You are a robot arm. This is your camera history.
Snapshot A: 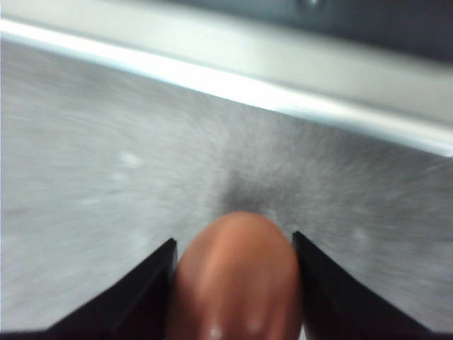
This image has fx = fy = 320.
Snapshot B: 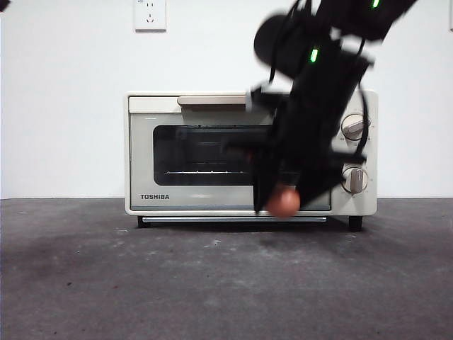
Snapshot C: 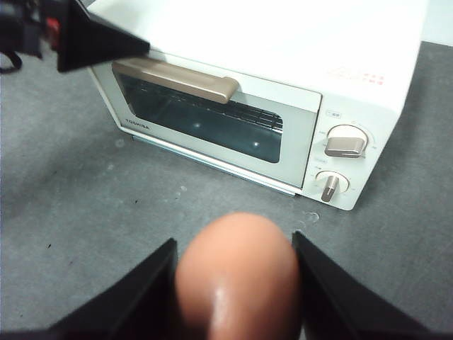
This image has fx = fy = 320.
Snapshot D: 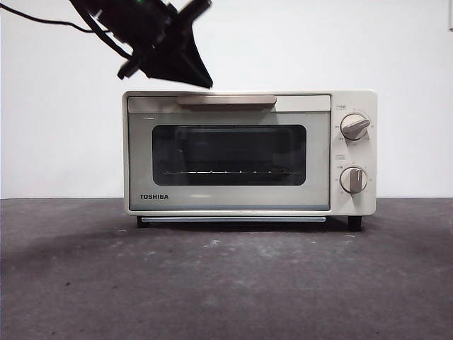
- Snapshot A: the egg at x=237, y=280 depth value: 8.1 centimetres
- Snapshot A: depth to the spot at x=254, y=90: 13.3 centimetres
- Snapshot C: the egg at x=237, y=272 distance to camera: 8.4 centimetres
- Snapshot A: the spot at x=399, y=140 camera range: 15.7 centimetres
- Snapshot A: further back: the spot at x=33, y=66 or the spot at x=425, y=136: the spot at x=33, y=66
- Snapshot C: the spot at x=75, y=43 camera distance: 28.9 centimetres
